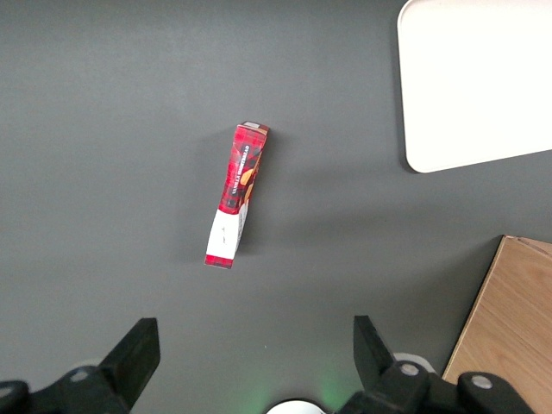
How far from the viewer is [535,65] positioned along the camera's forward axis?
0.524 meters

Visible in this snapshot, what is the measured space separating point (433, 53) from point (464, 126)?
0.129 m

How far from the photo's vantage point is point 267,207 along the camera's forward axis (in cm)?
57.6

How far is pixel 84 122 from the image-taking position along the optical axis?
0.524 m

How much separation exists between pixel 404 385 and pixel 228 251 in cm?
40.8

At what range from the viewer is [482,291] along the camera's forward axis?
24.31 inches

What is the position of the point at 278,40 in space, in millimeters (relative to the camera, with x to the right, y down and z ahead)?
(0, -257, 501)

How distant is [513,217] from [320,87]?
418 mm

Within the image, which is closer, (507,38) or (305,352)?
(507,38)

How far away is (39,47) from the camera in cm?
49.1

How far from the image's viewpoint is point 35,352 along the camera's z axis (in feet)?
2.103

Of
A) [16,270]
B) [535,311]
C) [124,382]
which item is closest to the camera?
[124,382]

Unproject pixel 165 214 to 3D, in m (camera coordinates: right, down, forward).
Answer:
(-0.194, 0.005, 0.572)

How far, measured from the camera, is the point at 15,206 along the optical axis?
55.8 cm

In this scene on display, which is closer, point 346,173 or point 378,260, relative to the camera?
point 346,173

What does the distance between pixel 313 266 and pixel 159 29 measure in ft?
1.497

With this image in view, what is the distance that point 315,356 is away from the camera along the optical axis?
2.189ft
